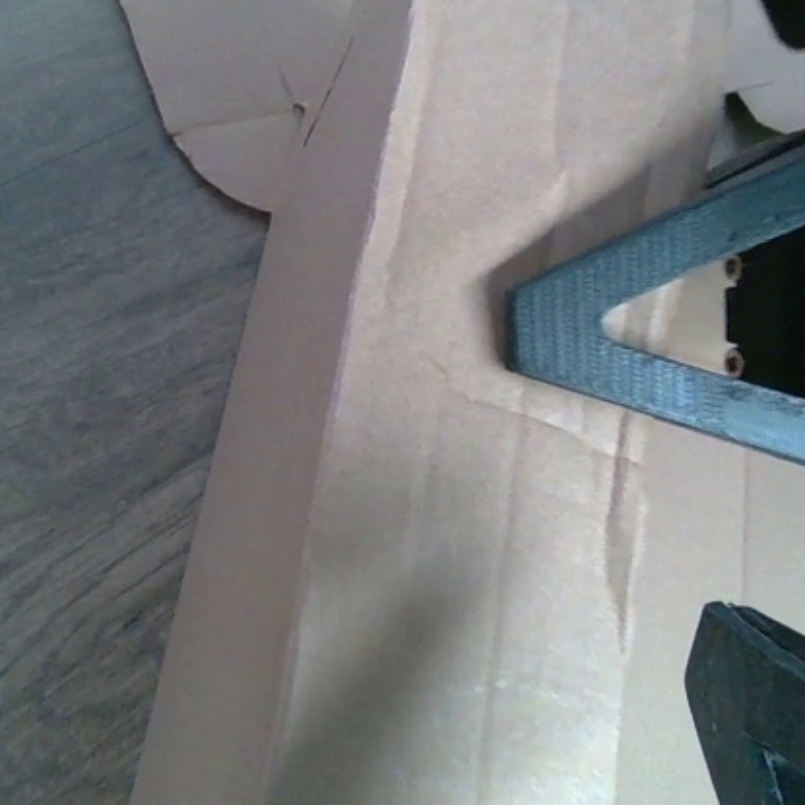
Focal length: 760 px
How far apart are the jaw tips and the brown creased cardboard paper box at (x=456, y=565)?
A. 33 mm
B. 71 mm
A. 33 mm

